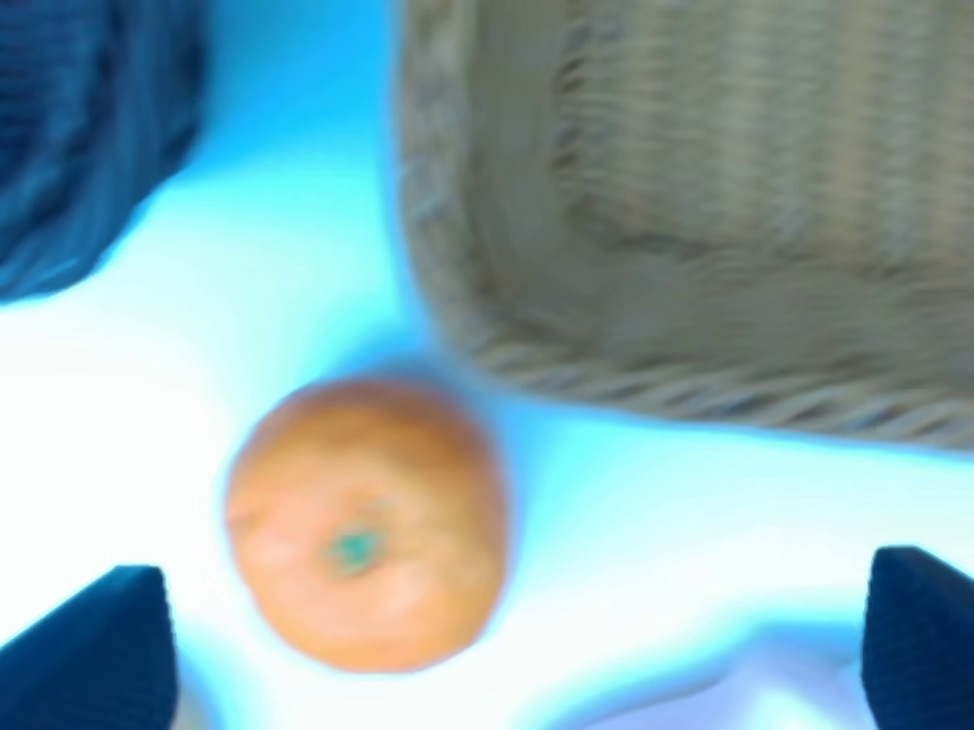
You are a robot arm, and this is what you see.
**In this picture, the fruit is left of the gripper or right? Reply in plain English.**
Easy: left.

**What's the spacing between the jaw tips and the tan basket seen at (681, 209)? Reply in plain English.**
About 140 mm straight-line.

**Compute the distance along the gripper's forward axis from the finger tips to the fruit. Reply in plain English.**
75 mm forward.

